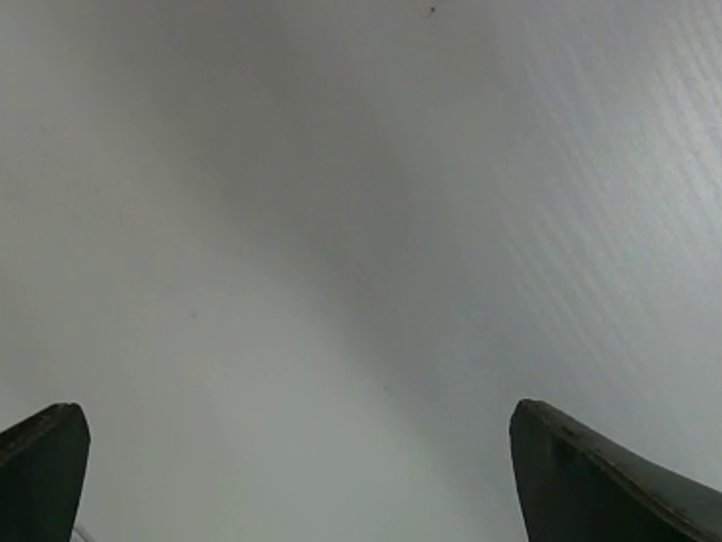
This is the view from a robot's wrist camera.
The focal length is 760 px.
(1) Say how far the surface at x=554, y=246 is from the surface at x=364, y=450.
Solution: 109 millimetres
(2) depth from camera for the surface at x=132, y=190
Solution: 264 millimetres
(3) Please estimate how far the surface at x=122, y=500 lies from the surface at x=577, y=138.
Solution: 250 millimetres
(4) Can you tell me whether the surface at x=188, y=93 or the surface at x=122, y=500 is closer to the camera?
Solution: the surface at x=188, y=93
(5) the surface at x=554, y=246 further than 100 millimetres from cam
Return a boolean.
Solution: true
